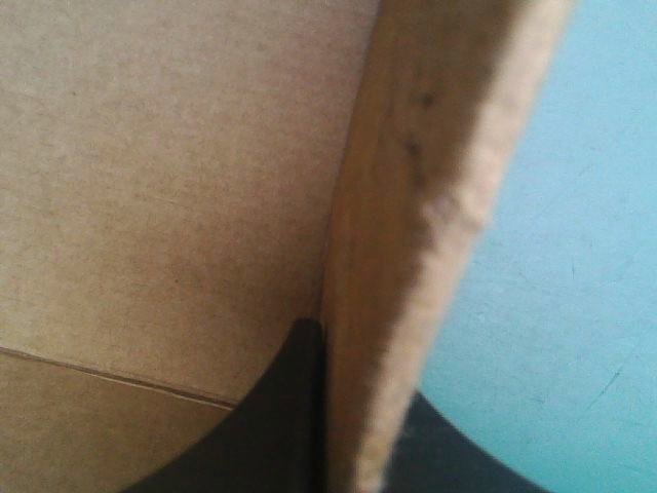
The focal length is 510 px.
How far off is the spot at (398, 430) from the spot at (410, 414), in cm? ~0.6 cm.
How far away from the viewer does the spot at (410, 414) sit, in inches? ~3.1 in.
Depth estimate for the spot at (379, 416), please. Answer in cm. ~7.9 cm.
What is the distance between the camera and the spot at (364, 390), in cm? ~8.6 cm.
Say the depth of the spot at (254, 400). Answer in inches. ~3.3 in.
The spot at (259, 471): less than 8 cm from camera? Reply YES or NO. YES.
